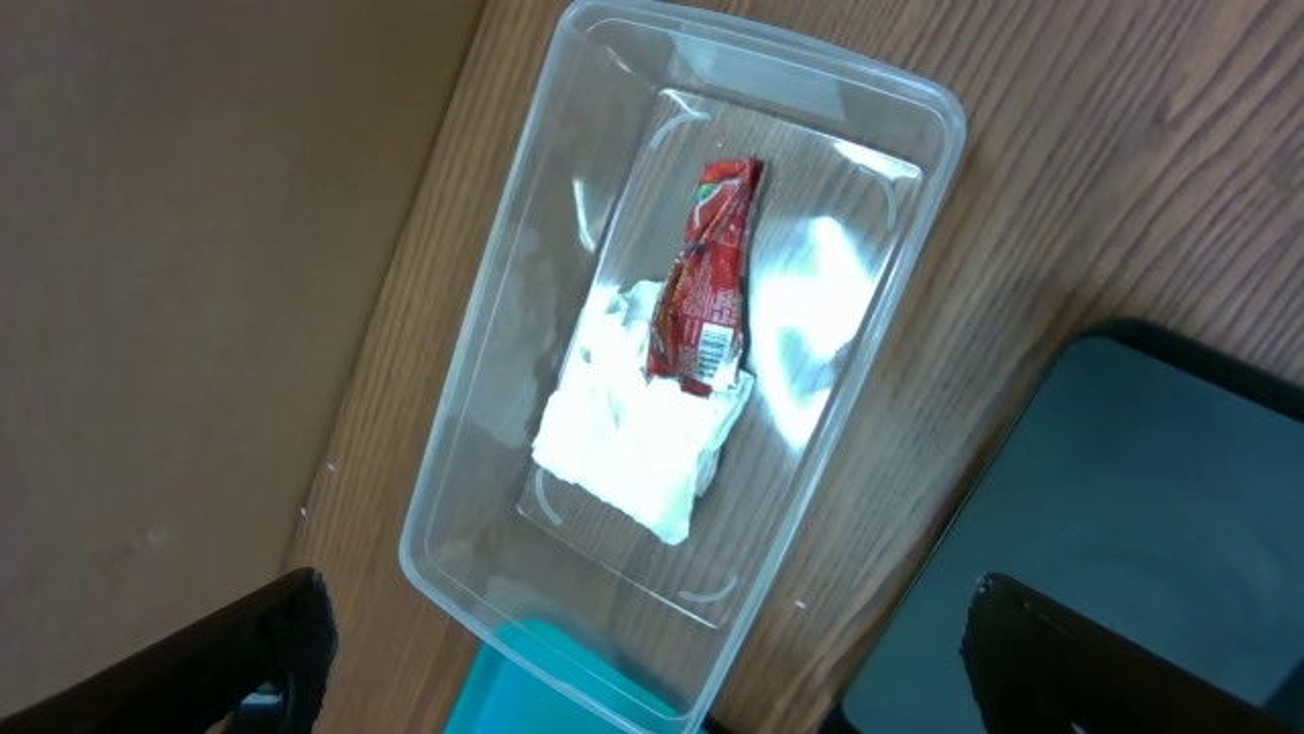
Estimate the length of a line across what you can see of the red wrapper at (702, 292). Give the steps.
True span ≈ 13.0 cm
Opposite edges: (691, 394), (718, 163)
Apparent span = √((718 − 691)² + (394 − 163)²) = 233 px
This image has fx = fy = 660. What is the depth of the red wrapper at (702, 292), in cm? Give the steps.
Depth = focal length × true span ÷ apparent span = 660 × 13.0 ÷ 233 = 36.8 cm
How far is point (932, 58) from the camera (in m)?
0.333
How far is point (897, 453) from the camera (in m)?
0.356
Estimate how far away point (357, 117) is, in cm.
39.7
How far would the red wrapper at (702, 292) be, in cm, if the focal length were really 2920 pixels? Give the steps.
Depth = focal length × true span ÷ apparent span = 2920 × 13.0 ÷ 233 = 162.9 cm
